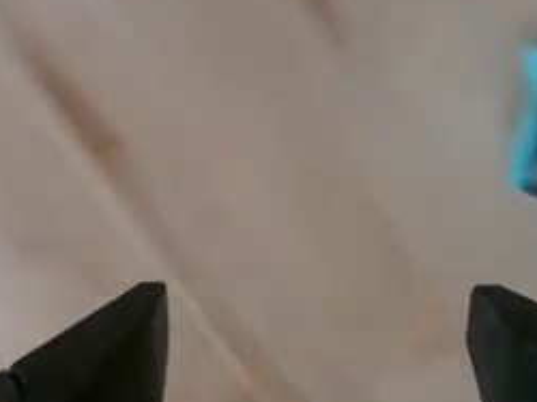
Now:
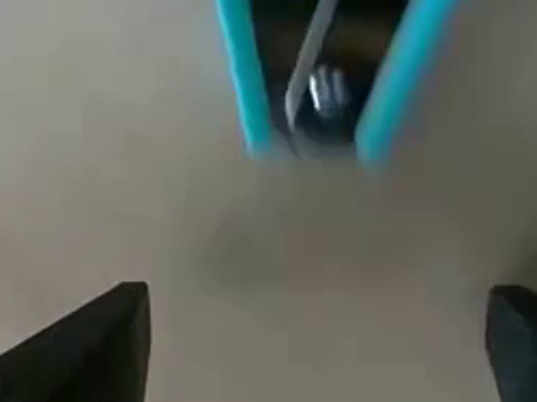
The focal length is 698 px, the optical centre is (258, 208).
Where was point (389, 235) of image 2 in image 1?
out of view
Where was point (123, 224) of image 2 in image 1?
[435, 204]
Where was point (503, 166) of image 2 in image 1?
out of view
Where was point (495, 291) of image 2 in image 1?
on the gripper
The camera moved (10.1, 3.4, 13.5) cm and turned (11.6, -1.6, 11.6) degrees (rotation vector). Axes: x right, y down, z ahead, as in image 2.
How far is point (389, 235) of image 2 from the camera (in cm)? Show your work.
Match in image 1: out of view, so can't triangulate
Depth ≈ 11.6 cm
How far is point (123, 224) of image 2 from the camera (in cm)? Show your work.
Match in image 1: (435, 204)
Lens distortion: small
Corrected for the turn = (435, 204) rotated by (-11.6, 1.6, -11.6) degrees = (468, 308)
Shift in x = 468 - 123 = 345 px
Pixels from centre = 468 - 258 = 210 px
Depth = (focal length × move right - pixels from centre × move ahead) / shift = (698 × 10.1 - 210 × 13.5) / 345 = (7049.8 - 2835) / 345 = 4214.8 / 345 = 12.2 cm
